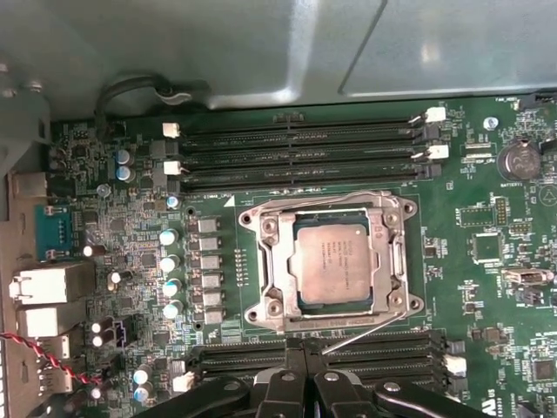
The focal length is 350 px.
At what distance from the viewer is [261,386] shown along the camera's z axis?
0.101m

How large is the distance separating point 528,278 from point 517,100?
4.09 inches

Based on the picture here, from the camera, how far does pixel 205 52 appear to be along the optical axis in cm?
14.3

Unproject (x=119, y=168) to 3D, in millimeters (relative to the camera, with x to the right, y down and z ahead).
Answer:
(-88, -25, 192)

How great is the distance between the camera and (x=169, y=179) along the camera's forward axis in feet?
0.619

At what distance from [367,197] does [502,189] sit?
0.267ft

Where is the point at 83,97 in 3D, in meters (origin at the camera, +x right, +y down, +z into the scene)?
(-0.099, -0.059, 0.173)

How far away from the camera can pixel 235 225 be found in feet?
0.654

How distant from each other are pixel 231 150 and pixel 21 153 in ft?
0.326

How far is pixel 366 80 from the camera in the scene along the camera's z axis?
0.570 ft

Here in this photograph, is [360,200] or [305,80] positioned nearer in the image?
[305,80]

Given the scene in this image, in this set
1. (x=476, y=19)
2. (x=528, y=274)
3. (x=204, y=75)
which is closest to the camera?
(x=476, y=19)

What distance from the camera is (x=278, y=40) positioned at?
0.135m

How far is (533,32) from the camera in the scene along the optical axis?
135mm

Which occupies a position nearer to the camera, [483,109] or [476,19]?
[476,19]

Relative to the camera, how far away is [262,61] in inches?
6.04

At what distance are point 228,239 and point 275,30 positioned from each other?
0.371 ft

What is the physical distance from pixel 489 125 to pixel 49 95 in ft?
0.776

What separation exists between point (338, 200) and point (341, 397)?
0.404 feet

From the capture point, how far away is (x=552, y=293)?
0.201 m

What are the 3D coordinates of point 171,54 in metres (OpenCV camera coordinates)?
(-0.044, -0.066, 0.143)

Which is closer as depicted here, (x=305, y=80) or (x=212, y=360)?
(x=305, y=80)

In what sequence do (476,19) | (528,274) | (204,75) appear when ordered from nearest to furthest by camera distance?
1. (476,19)
2. (204,75)
3. (528,274)
